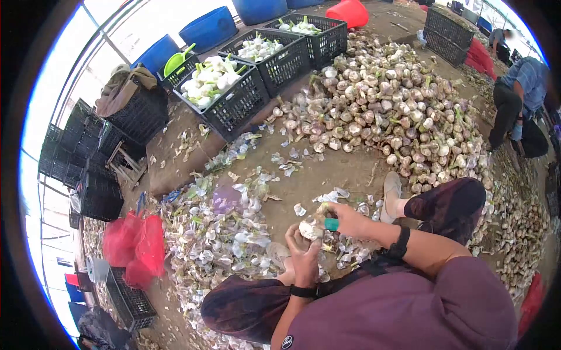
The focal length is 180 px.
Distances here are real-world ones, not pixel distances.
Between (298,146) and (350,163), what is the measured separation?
255 millimetres

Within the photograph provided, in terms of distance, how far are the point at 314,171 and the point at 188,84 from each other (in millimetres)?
736

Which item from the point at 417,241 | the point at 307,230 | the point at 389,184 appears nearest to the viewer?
the point at 417,241

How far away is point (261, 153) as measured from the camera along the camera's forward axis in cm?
87.4

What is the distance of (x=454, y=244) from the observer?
227 mm

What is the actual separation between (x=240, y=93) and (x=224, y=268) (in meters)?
0.718

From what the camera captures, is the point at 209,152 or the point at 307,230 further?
the point at 209,152

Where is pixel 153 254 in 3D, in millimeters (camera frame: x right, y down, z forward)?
(-701, 373, 613)

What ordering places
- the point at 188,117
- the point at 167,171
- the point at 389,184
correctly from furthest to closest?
the point at 188,117
the point at 167,171
the point at 389,184

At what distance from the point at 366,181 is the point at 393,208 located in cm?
17.4

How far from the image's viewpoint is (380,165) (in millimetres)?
764

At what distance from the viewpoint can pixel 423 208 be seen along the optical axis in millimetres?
458

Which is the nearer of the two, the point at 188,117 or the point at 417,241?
the point at 417,241

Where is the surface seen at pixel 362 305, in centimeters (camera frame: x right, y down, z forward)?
(9.5, 18.4, 19.9)

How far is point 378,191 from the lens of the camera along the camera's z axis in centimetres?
74.1

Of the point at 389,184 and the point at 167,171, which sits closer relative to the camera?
the point at 389,184

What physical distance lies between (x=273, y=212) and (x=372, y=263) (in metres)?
0.497

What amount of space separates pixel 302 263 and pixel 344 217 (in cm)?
12.9

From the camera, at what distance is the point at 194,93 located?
0.605m

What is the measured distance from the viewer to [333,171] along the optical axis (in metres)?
0.786

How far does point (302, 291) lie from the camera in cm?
32.7

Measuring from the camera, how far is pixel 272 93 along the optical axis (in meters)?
0.799

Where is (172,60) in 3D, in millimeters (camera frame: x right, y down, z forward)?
(-954, -908, 904)
